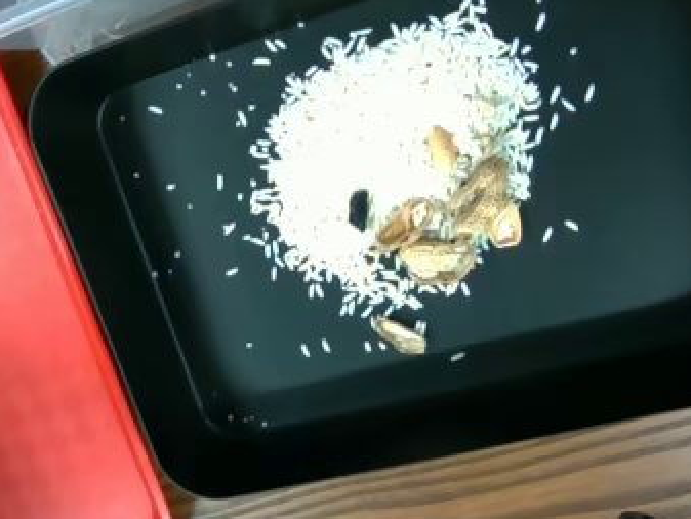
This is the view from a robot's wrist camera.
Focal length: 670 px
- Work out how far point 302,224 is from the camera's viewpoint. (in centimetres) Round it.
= 28
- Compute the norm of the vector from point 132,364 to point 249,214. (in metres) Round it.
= 0.08
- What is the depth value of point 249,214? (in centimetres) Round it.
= 28
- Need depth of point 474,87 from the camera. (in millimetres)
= 264
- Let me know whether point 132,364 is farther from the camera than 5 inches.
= Yes.
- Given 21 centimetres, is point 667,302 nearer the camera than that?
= No.
